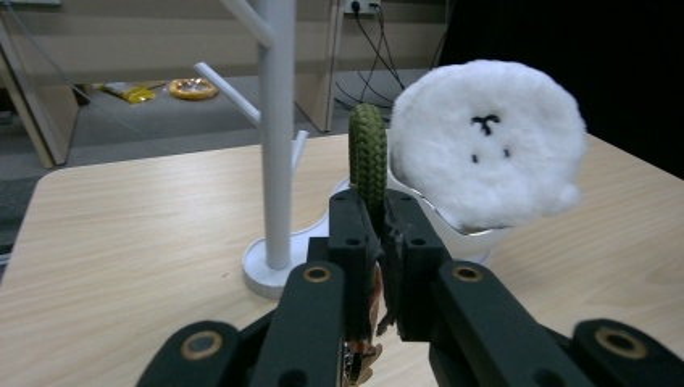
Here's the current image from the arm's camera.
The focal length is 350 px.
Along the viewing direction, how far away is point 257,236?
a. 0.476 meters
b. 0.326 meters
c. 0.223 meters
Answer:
b
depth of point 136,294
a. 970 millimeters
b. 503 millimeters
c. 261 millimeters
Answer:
c
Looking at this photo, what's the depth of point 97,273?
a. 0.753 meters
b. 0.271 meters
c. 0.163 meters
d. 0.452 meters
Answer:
b
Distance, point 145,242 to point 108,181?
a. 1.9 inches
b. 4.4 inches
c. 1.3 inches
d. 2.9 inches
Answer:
b
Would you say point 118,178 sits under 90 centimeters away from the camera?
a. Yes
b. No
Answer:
a
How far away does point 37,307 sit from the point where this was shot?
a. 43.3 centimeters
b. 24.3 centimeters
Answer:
b
